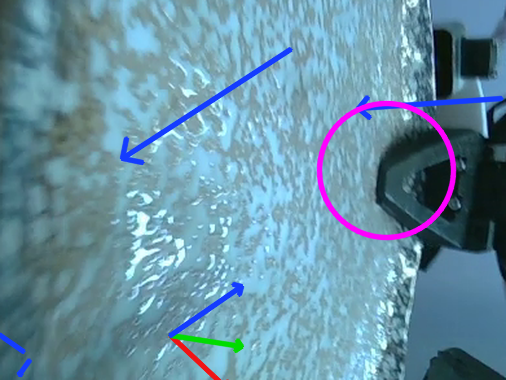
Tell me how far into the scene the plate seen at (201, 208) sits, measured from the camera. 11.0 cm
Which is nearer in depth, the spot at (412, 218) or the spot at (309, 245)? the spot at (309, 245)
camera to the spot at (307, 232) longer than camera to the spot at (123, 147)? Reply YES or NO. YES
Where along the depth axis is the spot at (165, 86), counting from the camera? 9.2 cm
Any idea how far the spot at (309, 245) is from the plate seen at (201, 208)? 7.5 cm
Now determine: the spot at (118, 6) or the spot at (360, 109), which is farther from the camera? the spot at (360, 109)
